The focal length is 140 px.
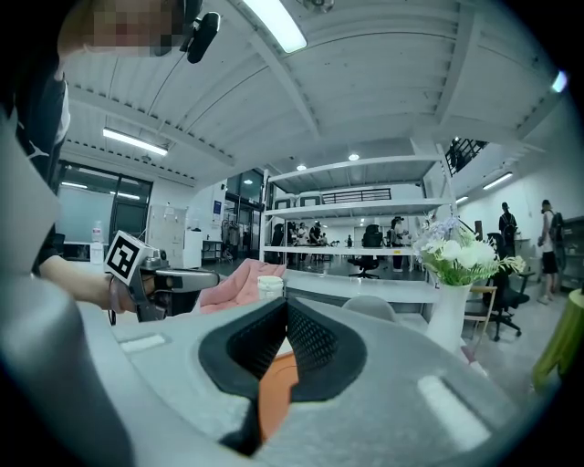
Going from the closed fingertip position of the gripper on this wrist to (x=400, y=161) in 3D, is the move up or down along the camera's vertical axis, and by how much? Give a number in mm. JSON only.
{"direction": "up", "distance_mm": 695}

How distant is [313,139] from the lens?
203.2cm

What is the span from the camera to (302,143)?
2.12 m

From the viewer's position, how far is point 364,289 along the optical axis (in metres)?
1.24

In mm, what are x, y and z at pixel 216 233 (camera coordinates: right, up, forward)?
(-2481, -102, 4447)

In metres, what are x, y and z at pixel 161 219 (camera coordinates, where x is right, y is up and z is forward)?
(-3.091, 0.262, 2.665)

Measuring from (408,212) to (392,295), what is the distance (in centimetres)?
96.0

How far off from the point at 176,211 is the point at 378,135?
4.55m

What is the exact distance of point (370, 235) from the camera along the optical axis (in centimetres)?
225.3

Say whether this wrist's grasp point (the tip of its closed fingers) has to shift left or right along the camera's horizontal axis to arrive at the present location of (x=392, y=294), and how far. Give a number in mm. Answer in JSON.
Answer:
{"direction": "right", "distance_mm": 979}

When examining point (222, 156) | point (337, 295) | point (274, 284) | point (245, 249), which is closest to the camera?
point (274, 284)

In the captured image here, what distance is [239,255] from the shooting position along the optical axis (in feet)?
17.31

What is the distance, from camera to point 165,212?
8.995 feet

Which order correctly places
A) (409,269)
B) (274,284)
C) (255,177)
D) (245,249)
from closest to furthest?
(274,284) < (409,269) < (245,249) < (255,177)

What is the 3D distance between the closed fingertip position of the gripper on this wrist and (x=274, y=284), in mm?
361

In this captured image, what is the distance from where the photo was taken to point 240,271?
1528 mm

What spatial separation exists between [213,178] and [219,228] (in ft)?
6.12

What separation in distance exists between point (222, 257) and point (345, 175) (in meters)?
4.57

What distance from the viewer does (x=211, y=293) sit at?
119.4 centimetres

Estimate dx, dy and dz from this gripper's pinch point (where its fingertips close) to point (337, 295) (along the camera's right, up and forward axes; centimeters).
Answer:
(45.2, -55.3, 105.3)

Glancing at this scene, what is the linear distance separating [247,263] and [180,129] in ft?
8.21

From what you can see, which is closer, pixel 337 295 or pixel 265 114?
pixel 337 295

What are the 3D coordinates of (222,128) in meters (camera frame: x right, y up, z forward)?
(-1.102, 1.693, 1.852)

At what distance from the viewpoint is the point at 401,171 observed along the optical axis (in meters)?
1.22

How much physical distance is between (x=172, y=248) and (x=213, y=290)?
2.73 meters

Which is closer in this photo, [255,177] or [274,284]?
[274,284]
